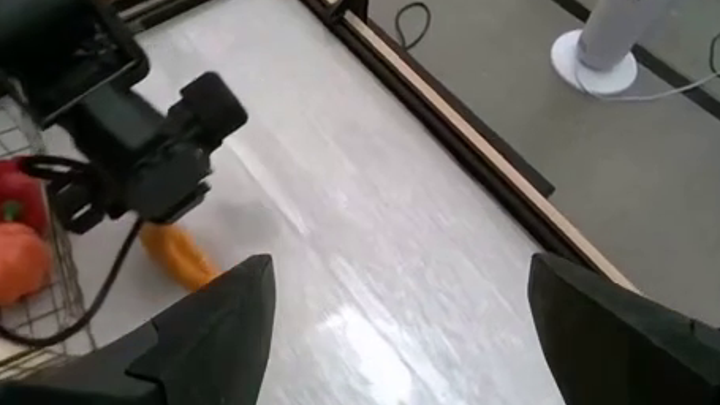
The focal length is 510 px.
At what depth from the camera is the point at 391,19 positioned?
2.015 meters

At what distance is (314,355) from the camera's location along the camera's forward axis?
50.4cm

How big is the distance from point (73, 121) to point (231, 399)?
30.9cm

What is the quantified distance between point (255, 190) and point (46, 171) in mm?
212

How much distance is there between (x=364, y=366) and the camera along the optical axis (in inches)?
19.73

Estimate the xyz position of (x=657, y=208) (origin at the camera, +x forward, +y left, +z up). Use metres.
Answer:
(1.624, -0.944, -0.017)

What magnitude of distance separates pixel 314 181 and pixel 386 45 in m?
0.230

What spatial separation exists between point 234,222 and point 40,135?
0.915ft

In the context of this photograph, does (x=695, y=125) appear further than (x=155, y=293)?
Yes

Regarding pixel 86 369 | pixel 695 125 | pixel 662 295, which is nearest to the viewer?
pixel 86 369

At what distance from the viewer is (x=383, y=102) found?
0.651m

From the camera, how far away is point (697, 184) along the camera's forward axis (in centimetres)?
167.0

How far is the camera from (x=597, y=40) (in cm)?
175.1

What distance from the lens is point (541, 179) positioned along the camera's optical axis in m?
0.939

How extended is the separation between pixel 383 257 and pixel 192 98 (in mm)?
253

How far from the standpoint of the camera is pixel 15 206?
511 mm

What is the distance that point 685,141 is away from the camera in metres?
1.750

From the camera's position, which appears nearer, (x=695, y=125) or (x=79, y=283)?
(x=79, y=283)

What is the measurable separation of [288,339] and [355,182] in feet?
0.630

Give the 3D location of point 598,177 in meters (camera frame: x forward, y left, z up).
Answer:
(1.672, -0.781, 0.081)

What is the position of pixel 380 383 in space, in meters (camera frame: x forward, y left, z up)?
(0.494, -0.020, -0.174)

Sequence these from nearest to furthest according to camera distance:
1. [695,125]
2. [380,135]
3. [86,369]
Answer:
[86,369] < [380,135] < [695,125]

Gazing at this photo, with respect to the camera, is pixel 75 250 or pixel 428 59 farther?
pixel 428 59
